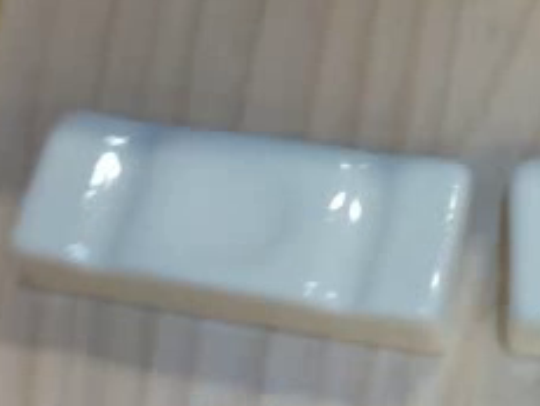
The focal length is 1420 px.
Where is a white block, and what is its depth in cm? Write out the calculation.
Location: (294, 235)
Edge pixels: (28, 193), (457, 259)
Size in the image = sqrt((457 - 28)^2 + (259 - 193)^2) = 434 px
Physical size: about 10.3 cm
Depth = focal length * physical size / size in the image = 1420 * 10.3 / 434 = 33.7 cm
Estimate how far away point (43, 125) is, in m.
0.367
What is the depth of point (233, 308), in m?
0.331
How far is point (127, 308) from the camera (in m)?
0.346
